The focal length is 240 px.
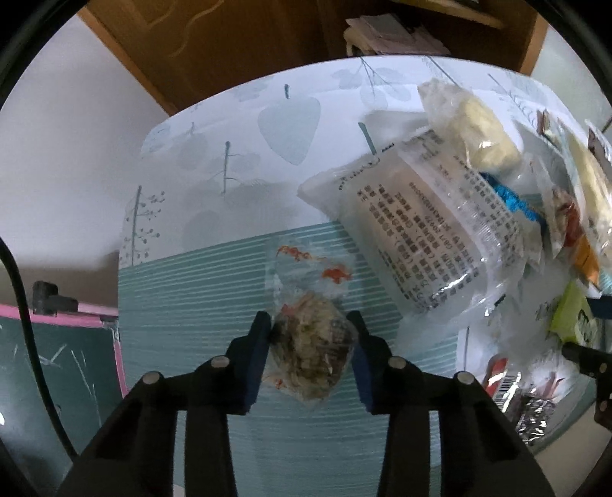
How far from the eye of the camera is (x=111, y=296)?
0.589m

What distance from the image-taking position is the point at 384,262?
108 mm

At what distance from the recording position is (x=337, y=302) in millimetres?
137

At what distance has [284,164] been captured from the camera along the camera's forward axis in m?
0.169

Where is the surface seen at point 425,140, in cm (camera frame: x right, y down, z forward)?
(6.8, -6.7, 10.7)

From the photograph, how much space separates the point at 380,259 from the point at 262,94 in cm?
21.0

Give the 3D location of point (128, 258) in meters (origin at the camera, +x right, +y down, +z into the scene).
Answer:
(-0.173, -0.001, 0.185)

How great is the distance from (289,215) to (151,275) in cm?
13.1

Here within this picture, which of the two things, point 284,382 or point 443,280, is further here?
point 284,382

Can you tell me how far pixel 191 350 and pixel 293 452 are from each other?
104 mm

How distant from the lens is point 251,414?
13.1 cm

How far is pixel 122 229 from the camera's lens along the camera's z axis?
19.6cm

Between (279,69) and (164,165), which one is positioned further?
(279,69)

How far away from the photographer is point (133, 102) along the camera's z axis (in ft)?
2.123

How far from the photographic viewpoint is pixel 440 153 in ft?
0.328

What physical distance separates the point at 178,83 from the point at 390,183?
47.67 inches

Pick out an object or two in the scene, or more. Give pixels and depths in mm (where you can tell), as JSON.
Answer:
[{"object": "large printed clear bag", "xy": [432, 229]}, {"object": "teal striped mat", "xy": [184, 306], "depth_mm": 159}, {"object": "yellow rice cake bag", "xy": [471, 126], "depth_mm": 90}]

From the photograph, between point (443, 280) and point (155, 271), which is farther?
point (155, 271)
